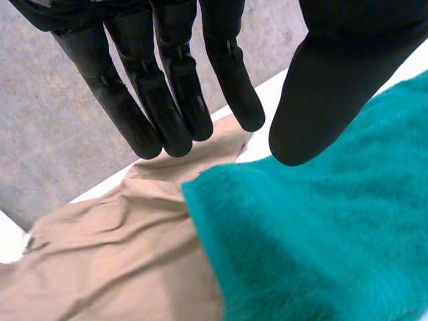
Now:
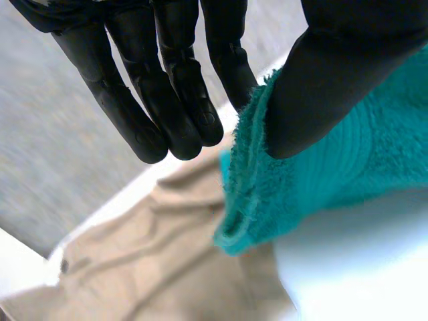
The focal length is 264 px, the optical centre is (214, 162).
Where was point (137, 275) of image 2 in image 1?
[91, 267]
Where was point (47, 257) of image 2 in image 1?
[27, 231]
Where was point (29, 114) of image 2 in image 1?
[25, 78]
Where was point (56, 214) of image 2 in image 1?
[43, 188]
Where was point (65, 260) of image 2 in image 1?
[32, 237]
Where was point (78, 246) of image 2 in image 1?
[49, 224]
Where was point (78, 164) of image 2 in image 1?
[72, 139]
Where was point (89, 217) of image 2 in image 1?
[77, 196]
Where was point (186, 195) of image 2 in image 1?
[164, 186]
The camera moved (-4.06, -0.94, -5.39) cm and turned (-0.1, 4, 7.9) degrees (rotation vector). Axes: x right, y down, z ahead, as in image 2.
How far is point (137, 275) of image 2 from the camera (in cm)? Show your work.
Same point in image 1: (91, 267)
Lens distortion: small
Corrected for the turn = (91, 267) rotated by (0.1, -4, -7.9) degrees = (84, 288)
Disparity in x = 84 - 137 = -53 px
Pixels from centre = 84 - 214 = -130 px
Depth = (focal length · move right - pixels from centre · move ahead) / disparity = (264 · (-4.06) - (-130) · (-5.39)) / (-53) = (-1071.84 - 700.7) / (-53) = -1772.54 / (-53) = 33.4 cm
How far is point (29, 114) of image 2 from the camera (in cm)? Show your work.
Same point in image 1: (25, 78)
Lens distortion: small
Corrected for the turn = (25, 78) rotated by (0.1, -4, -7.9) degrees = (-15, 102)
Disparity in x = -15 - 29 = -44 px
Pixels from centre = -15 - 214 = -229 px
Depth = (focal length · move right - pixels from centre · move ahead) / disparity = (264 · (-4.06) - (-229) · (-5.39)) / (-44) = (-1071.84 - 1234.31) / (-44) = -2306.15 / (-44) = 52.4 cm
